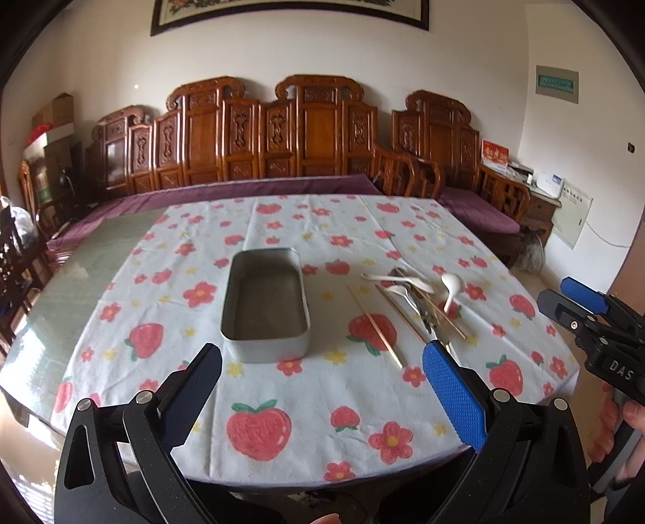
Ranking the spot at pixel (244, 114) and the spot at pixel (130, 263) by depth, the farther comes out as the spot at pixel (244, 114).
Ranking the spot at pixel (241, 174) and the spot at pixel (430, 424) by depth, the farther comes out as the spot at pixel (241, 174).
Ranking the spot at pixel (273, 152) and the spot at pixel (477, 387) by depth, the farther comes out as the spot at pixel (273, 152).
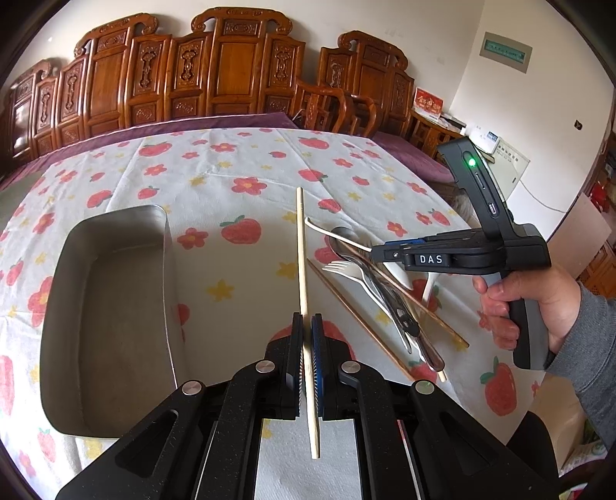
Ranking the spot at pixel (293, 115) and the spot at pixel (426, 372) by depth, the farther comes out as the spot at pixel (293, 115).
Ranking the spot at pixel (327, 365) and the spot at pixel (437, 279) by depth, the farther comes out as the spot at pixel (437, 279).
Ranking the spot at pixel (277, 312) and the spot at pixel (220, 365) by depth, the farther comes out as the spot at pixel (277, 312).
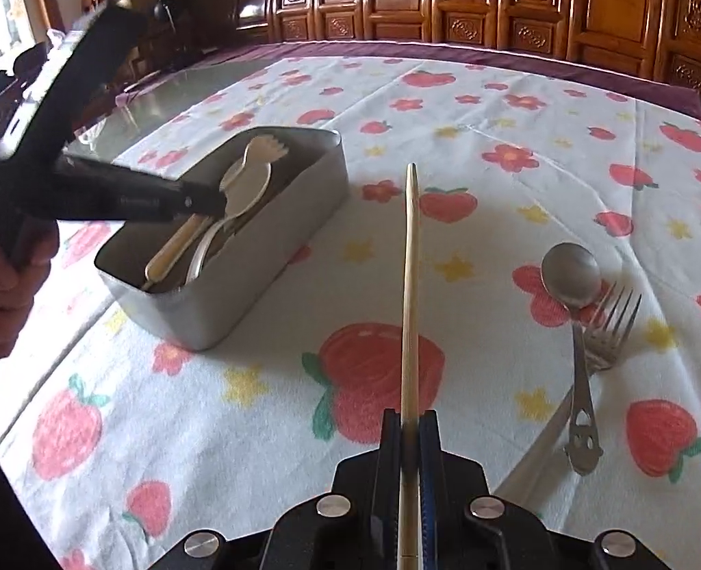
Ranking the spot at pixel (125, 483) and the spot at pixel (278, 556) by depth, the farther comes out as the spot at pixel (125, 483).
Ranking the spot at pixel (413, 13) and the spot at pixel (698, 116) by depth, the farther comes out as the spot at pixel (413, 13).
Ranking the spot at pixel (172, 453) and the spot at pixel (353, 233) by depth, the farther comes out as the spot at pixel (353, 233).
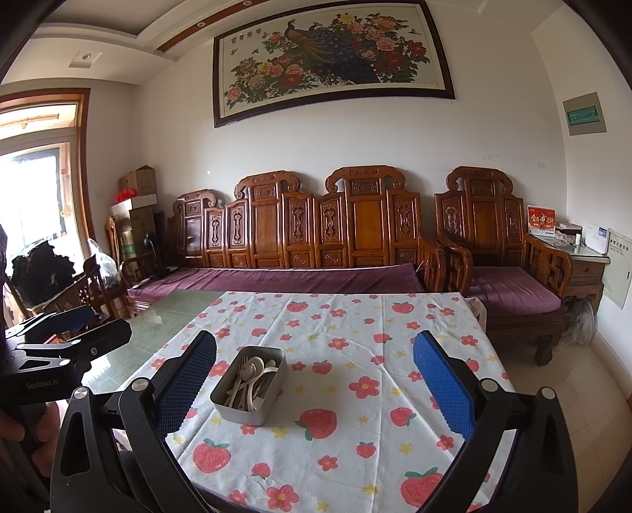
Ranking the spot at pixel (396, 404) and the spot at pixel (232, 139) by depth, the farther comes out as the spot at pixel (232, 139).
Ranking the spot at pixel (467, 339) and the spot at pixel (294, 319) by depth, the farther comes out as the spot at pixel (294, 319).
Ranking the spot at pixel (431, 248) and the spot at pixel (278, 238) by depth, the farther comes out as the spot at pixel (278, 238).
